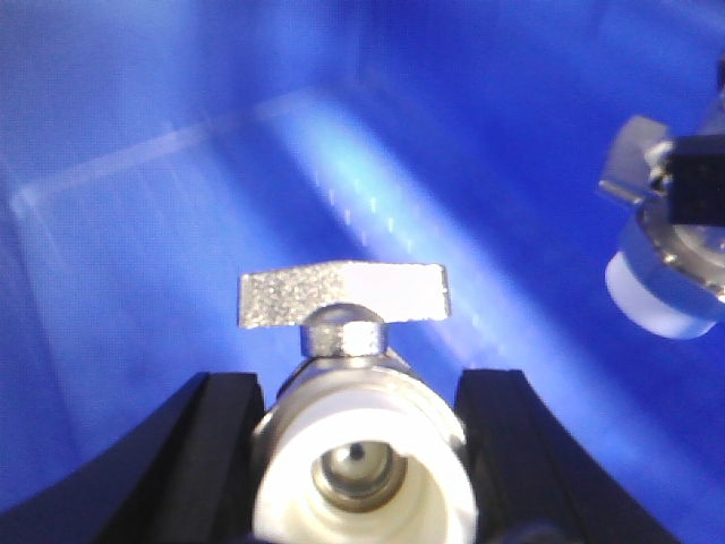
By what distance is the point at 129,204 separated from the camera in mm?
360

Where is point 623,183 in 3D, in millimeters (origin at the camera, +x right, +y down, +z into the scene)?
(86, -20, 177)

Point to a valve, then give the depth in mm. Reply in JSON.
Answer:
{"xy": [360, 459], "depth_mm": 104}

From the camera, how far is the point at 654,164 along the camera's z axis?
0.545 feet

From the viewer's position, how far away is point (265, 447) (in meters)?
0.097

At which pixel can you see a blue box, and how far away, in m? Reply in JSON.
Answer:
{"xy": [170, 226], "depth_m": 0.349}

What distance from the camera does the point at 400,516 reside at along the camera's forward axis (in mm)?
99

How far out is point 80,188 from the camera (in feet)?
1.197

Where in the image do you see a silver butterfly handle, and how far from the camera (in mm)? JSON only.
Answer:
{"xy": [342, 294], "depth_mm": 104}

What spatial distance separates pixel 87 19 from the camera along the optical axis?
0.294m

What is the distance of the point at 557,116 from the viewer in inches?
12.20

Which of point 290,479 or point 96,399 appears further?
point 96,399

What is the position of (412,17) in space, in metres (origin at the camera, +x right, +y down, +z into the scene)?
(0.045, -0.162, 0.400)

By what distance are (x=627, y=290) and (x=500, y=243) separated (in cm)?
16.9

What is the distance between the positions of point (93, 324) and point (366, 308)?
0.259 m

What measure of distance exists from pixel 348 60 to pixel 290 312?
353 millimetres

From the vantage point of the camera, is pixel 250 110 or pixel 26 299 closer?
pixel 26 299

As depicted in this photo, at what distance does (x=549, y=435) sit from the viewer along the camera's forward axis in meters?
0.086

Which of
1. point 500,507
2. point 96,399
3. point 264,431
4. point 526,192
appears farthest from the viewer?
point 526,192

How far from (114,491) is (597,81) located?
289 millimetres
